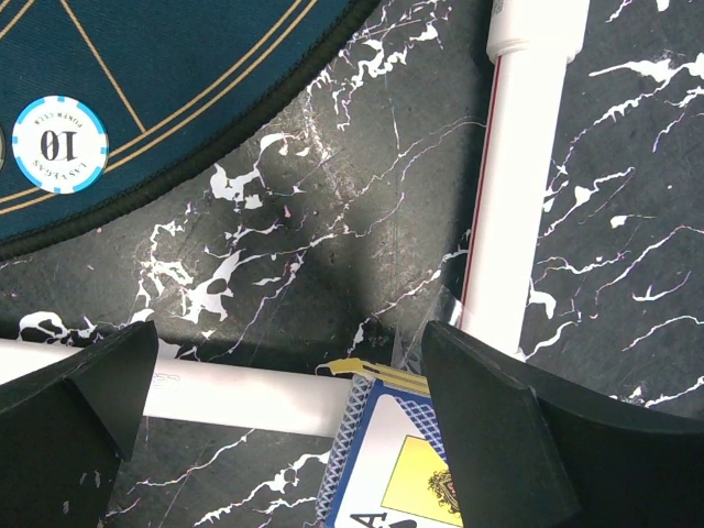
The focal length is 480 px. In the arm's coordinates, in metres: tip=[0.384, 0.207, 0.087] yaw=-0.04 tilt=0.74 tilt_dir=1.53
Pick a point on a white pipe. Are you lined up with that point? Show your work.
White pipe: pixel (538, 26)
Where the gripper would land if lowered straight down: (288, 290)
Gap right in the image ~ 0.092 m
Gap up in the image ~ 0.104 m
Image right, in the arm's axes = (cos(yaw), sin(yaw)) = (cos(-0.04), sin(-0.04)) = (0.999, -0.040)
Image up, in the arm's axes = (-sin(yaw), cos(yaw)) = (0.040, 0.999)
Move = gap right * image right + gap up * image up = 0.092 * (0.999, -0.040) + 0.104 * (0.040, 0.999) = (0.096, 0.100) m
Target = tip + move = (0.384, 0.207) + (0.096, 0.100) = (0.480, 0.307) m
Length of the move = sqrt(0.096**2 + 0.100**2) = 0.139 m
Lined up (within 0.02 m)? 0.139 >= 0.02, so no
